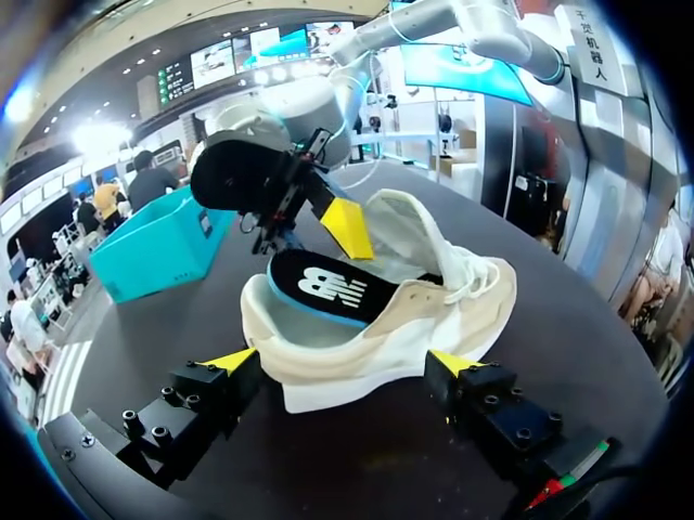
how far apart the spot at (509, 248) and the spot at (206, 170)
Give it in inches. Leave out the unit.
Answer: 17.7
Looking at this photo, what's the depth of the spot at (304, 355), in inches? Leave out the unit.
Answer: 5.3
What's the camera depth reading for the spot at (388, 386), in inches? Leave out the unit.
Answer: 7.5
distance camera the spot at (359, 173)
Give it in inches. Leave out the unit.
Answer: 32.2
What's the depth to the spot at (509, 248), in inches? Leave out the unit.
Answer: 13.2
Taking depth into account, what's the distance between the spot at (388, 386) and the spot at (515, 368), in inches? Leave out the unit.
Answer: 5.4
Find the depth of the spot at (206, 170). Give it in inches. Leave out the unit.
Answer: 5.6
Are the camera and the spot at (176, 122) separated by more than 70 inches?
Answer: yes
